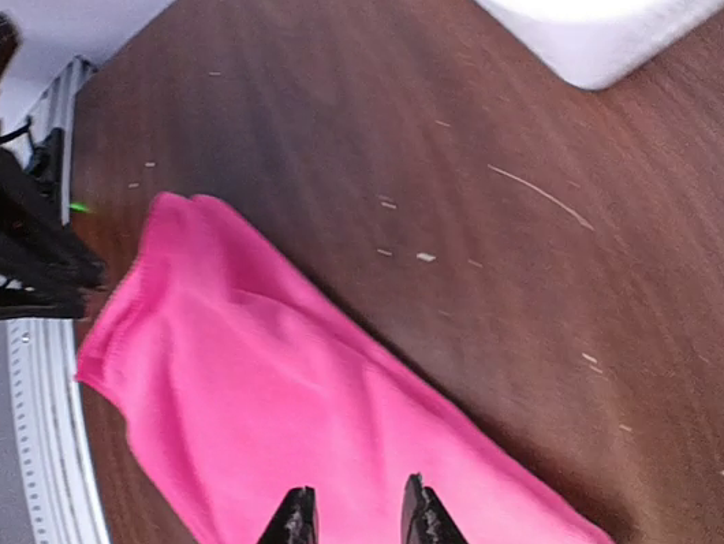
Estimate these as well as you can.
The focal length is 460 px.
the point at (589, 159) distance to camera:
7.6 inches
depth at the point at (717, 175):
6.5 inches
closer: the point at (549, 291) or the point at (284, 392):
The point at (549, 291)
